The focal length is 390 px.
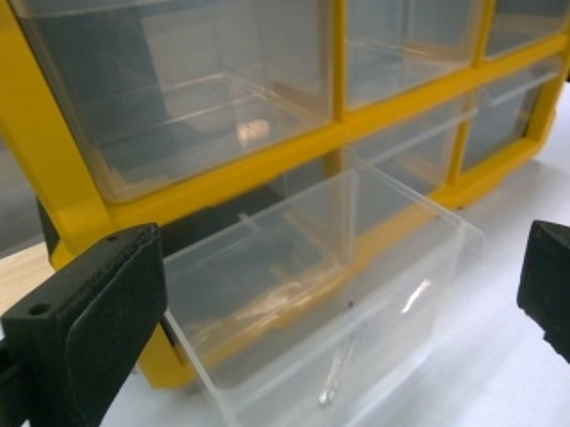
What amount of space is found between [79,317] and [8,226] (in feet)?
5.55

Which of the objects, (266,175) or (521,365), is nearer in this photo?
(266,175)

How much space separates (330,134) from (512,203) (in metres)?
0.21

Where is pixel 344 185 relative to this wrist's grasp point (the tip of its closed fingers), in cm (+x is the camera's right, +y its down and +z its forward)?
(1.7, -2.2, 9.0)

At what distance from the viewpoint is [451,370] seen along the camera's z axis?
21.3cm

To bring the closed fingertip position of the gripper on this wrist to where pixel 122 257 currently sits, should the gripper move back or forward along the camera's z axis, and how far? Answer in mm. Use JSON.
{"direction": "back", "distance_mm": 34}

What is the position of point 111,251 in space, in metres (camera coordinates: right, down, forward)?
(-0.035, 0.008, 0.080)

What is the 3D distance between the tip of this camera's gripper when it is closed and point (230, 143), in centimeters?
8.0

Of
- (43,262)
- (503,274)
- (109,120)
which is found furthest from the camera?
(43,262)

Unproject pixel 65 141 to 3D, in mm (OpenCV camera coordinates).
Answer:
(-70, -23, 125)

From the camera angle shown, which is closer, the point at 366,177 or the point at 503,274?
the point at 366,177

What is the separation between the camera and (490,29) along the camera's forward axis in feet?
0.78

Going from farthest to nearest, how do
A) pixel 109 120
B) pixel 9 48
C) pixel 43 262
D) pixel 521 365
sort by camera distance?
1. pixel 43 262
2. pixel 521 365
3. pixel 109 120
4. pixel 9 48

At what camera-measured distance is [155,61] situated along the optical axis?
136 millimetres

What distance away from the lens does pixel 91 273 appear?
72 mm

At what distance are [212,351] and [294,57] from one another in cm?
15.9

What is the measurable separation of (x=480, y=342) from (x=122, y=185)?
213 mm

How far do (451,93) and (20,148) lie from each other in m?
0.23

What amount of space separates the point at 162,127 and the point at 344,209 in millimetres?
106

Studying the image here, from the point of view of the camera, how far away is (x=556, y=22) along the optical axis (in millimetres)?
284

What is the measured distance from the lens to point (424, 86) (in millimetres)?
230

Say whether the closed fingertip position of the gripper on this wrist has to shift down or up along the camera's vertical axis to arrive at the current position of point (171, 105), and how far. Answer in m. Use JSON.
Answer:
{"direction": "up", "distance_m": 0.048}

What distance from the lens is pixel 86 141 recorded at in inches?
5.35

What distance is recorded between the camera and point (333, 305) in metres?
0.25

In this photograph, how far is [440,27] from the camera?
218mm

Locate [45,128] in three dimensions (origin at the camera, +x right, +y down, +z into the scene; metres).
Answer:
(-0.073, -0.026, 0.121)

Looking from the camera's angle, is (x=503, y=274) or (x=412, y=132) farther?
(x=503, y=274)
